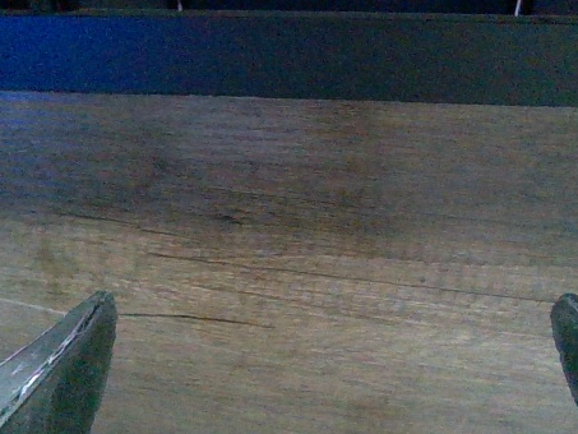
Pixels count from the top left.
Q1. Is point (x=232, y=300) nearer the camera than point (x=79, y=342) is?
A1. No

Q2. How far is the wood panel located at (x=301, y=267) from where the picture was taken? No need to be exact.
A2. 235 millimeters

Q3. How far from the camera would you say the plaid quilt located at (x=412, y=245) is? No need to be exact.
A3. Not in frame

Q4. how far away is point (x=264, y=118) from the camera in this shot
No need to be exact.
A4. 203 millimeters

